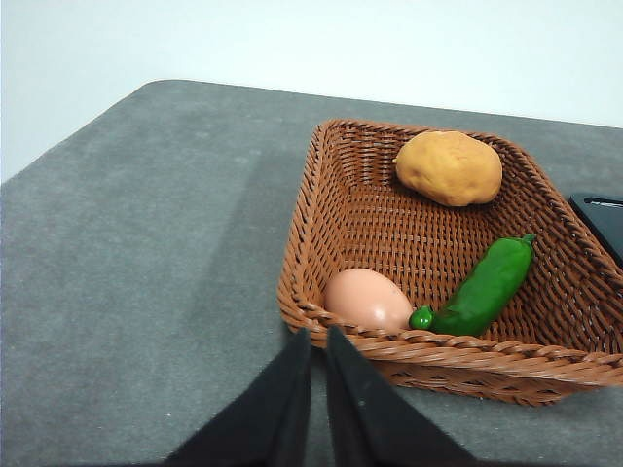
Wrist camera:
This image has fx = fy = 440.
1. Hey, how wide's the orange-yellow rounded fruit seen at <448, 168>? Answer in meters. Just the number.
0.065
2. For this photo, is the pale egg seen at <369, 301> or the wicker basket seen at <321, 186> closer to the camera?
pale egg
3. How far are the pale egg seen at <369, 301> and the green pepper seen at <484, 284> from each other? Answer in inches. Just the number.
3.3
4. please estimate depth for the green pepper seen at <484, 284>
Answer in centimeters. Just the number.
27.7
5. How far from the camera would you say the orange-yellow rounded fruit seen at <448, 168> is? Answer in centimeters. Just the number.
37.1
